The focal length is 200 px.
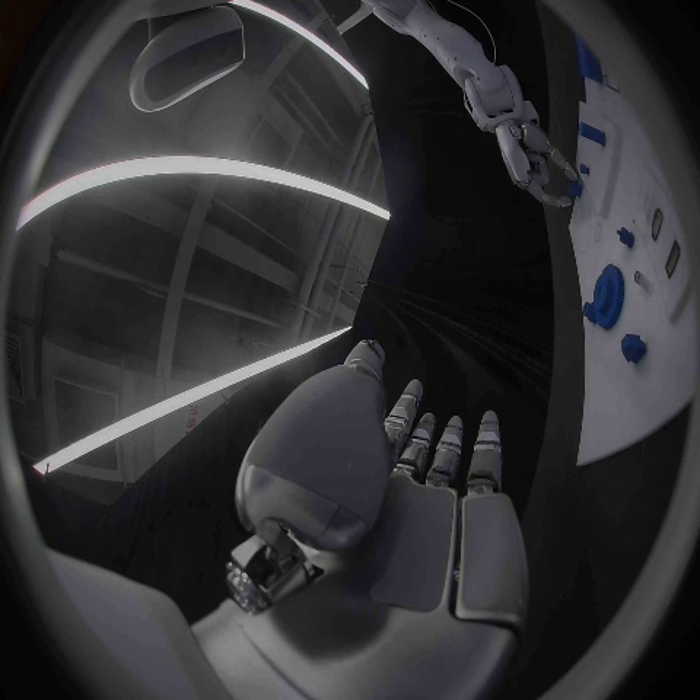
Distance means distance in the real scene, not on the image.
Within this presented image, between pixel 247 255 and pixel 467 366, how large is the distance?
2.081 meters

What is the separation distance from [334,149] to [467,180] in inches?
93.20

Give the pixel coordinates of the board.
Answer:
[619, 401]

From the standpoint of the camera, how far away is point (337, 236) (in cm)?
264.4

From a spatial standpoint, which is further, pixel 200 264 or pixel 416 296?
pixel 200 264

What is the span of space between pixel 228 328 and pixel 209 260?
67.4cm

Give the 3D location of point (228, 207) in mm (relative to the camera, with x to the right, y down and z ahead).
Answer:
(-1298, -1189, 1636)

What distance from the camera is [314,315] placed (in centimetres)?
258.8

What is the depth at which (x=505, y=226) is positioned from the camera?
878 mm

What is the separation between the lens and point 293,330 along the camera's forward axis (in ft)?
8.190

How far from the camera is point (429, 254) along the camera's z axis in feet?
4.252

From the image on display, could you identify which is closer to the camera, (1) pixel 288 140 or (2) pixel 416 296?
(2) pixel 416 296

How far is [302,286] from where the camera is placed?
2497mm

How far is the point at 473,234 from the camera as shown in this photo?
106.9cm

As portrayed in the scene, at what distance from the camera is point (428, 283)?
4.064 feet

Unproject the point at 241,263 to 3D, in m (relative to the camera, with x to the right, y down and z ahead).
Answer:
(-1.145, -0.718, 1.788)

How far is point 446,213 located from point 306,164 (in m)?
1.968

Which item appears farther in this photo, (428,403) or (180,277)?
(180,277)
